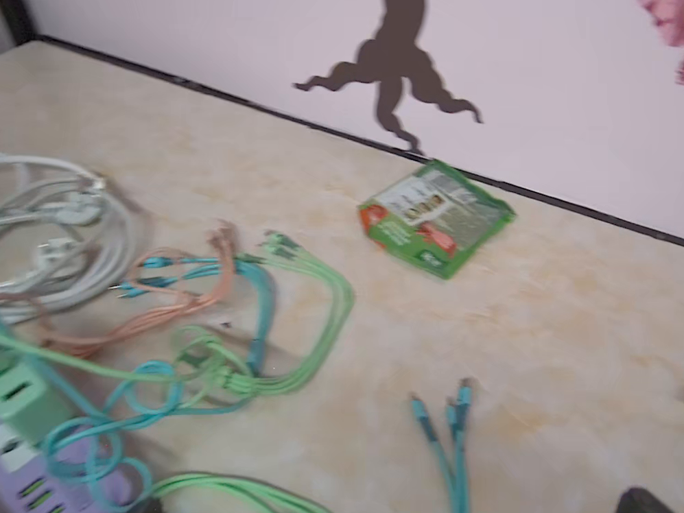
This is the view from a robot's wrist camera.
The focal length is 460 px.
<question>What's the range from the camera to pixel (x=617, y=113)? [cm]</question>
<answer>47.8 centimeters.</answer>
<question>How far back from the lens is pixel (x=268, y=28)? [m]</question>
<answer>0.606 meters.</answer>
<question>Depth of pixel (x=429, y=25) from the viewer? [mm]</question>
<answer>517 millimeters.</answer>
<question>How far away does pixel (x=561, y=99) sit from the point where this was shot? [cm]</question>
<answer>49.7 centimeters.</answer>
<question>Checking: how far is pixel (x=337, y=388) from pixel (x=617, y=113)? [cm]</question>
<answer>41.0 centimeters.</answer>
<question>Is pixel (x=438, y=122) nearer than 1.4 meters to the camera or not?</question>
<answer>Yep.</answer>
